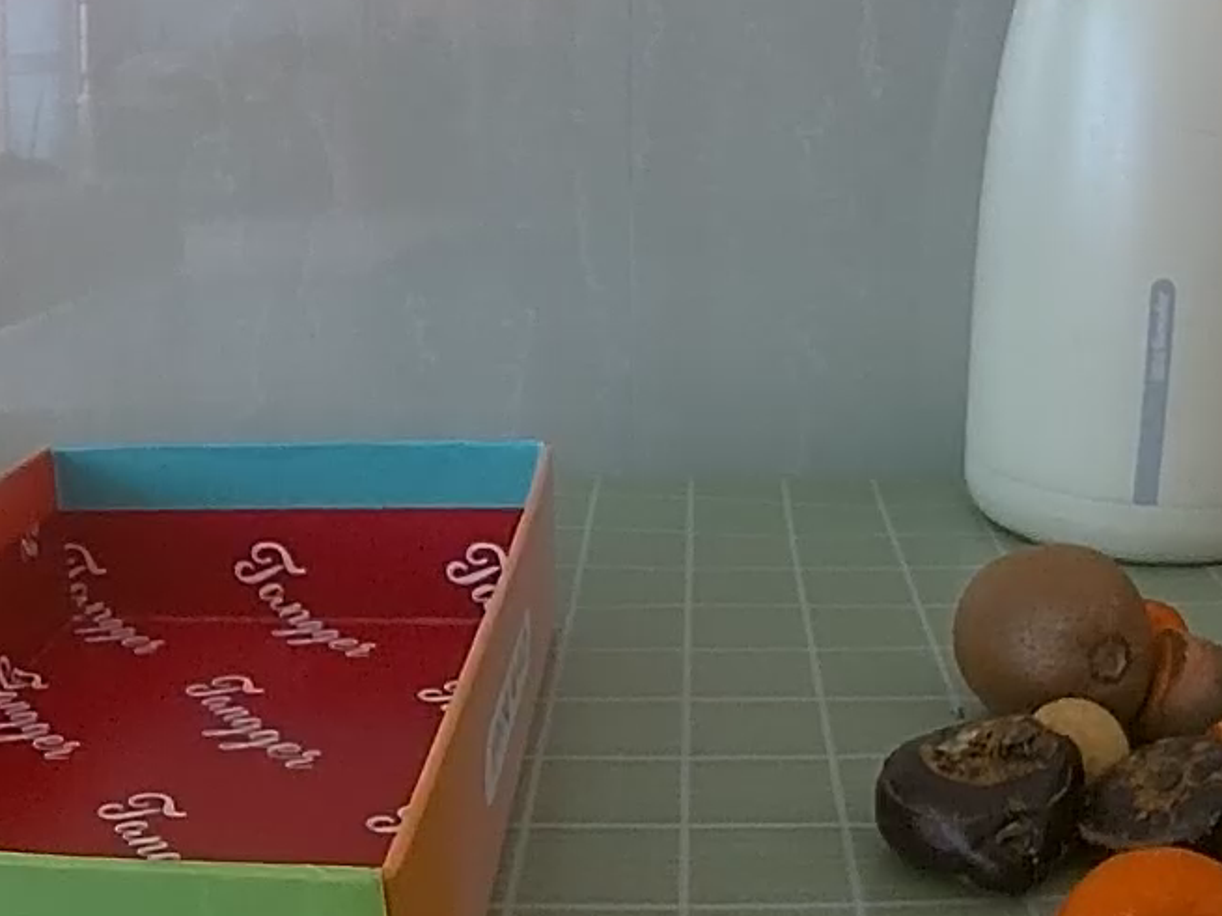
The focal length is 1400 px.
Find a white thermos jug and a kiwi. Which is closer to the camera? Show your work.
White thermos jug: at (1148, 202), depth ≈ 43.6 cm
Kiwi: at (1055, 622), depth ≈ 33.6 cm
Comparison: 33.6 < 43.6
Closer: kiwi
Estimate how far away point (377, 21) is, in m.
0.526
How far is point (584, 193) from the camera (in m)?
0.554
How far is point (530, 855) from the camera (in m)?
0.305
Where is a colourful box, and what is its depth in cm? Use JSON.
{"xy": [133, 715], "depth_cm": 35.3}
